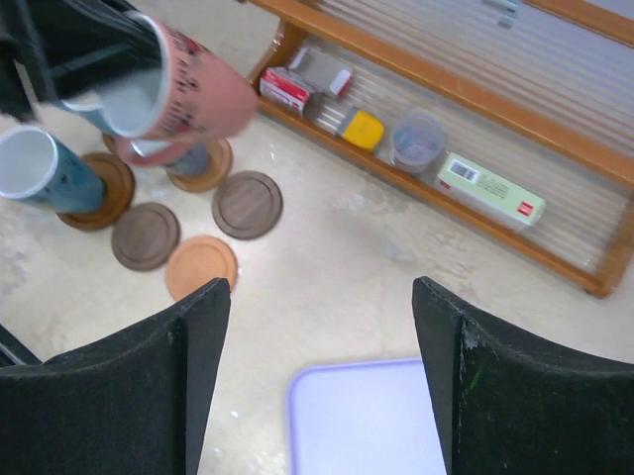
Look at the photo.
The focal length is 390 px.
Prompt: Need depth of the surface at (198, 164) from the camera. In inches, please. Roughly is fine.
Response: It's roughly 19 inches from the lens.

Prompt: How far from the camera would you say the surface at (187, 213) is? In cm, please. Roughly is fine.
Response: 50 centimetres from the camera.

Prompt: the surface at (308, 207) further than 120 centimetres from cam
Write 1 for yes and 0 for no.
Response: 0

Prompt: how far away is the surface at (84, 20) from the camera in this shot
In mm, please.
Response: The depth is 197 millimetres.

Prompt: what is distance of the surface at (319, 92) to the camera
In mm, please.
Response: Depth: 504 millimetres.

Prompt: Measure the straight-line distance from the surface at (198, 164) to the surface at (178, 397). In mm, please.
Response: The distance is about 422 millimetres.

